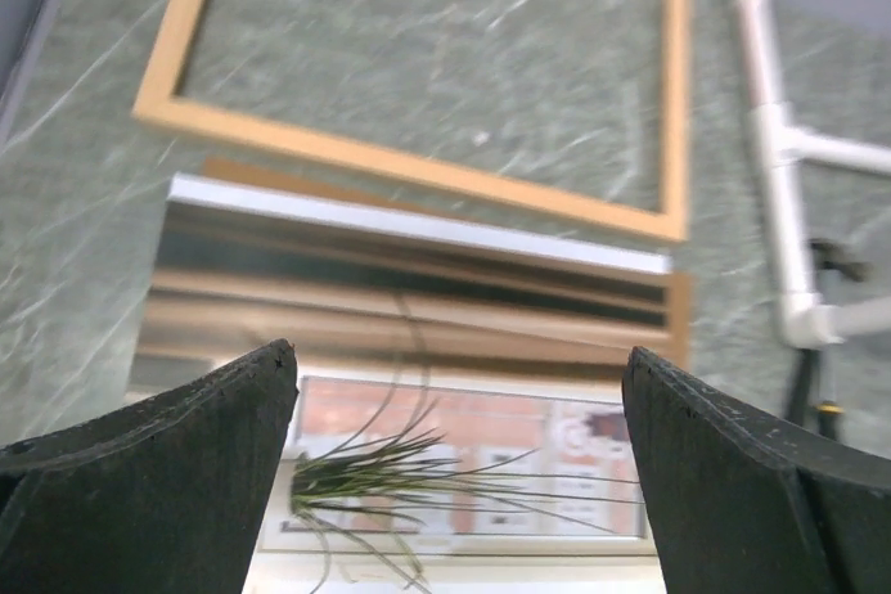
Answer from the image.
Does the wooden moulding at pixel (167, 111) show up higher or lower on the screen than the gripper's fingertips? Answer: higher
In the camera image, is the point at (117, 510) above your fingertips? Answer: nope
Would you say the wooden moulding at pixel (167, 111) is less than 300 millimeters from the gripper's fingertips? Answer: nope
